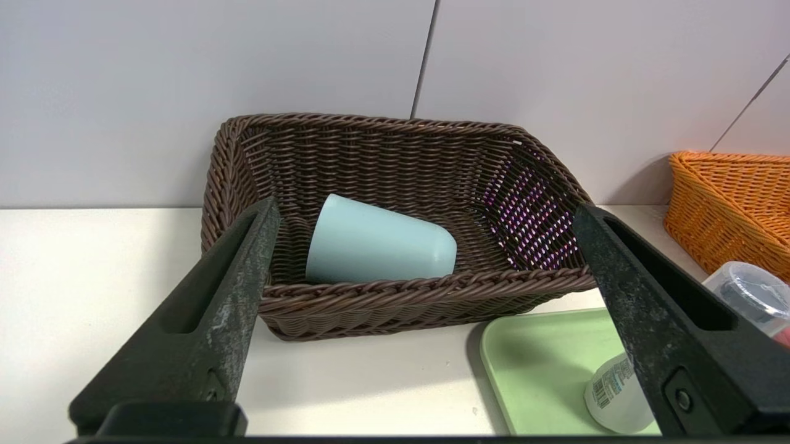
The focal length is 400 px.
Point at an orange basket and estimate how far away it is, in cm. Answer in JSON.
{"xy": [728, 214], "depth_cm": 40.4}
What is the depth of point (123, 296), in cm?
30.9
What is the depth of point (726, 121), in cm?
46.7
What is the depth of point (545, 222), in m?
0.36
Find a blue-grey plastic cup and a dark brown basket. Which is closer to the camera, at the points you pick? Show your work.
Blue-grey plastic cup: at (374, 244), depth ≈ 28.4 cm
Dark brown basket: at (467, 174), depth ≈ 42.1 cm
Comparison: 28.4 < 42.1
Closer to the camera: blue-grey plastic cup
